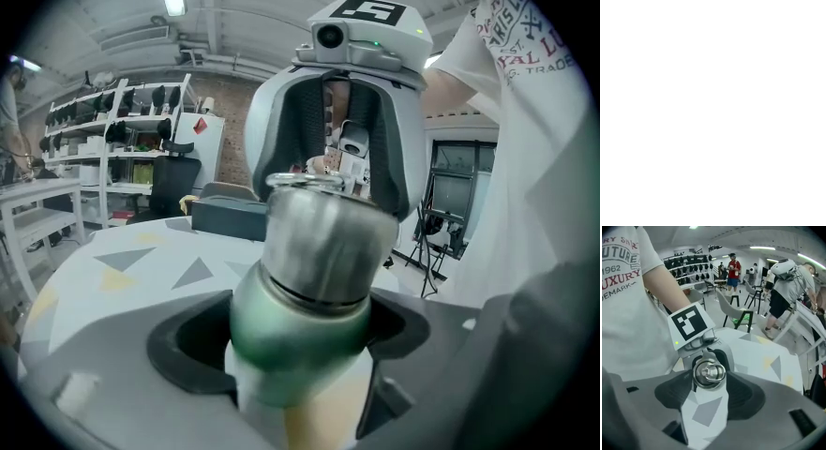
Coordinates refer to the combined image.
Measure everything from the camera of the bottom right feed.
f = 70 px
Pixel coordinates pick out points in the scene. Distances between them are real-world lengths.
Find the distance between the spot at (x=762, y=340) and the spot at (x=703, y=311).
About 30.7cm
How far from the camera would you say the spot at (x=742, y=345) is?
About 27.7cm
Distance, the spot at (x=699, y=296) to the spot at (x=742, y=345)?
About 115.1cm
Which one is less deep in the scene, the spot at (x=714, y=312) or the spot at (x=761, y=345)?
The spot at (x=761, y=345)
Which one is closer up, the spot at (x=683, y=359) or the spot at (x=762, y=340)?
The spot at (x=683, y=359)
